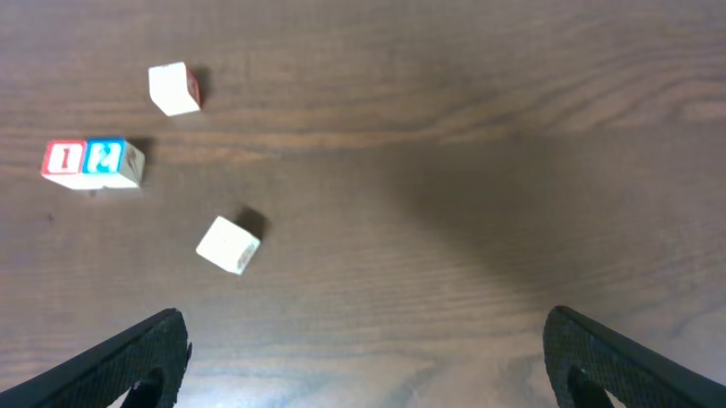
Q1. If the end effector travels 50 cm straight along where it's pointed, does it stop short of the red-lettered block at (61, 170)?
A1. No.

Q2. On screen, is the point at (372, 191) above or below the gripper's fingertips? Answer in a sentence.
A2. In the image, the point at (372, 191) is above the gripper's fingertips.

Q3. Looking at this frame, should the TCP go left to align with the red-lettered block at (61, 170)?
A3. Yes.

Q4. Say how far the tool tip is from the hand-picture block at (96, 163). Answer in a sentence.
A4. Distance from the claw tips to the hand-picture block at (96, 163) is estimated at 28.6 cm.

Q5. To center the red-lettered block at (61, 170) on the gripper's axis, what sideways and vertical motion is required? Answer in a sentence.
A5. To line the gripper up with the red-lettered block at (61, 170) in its own frame, it should move 23.3 cm to the left and 2.4 cm down.

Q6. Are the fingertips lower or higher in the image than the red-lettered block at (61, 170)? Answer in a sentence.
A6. In the image, the fingertips appear lower than the red-lettered block at (61, 170).

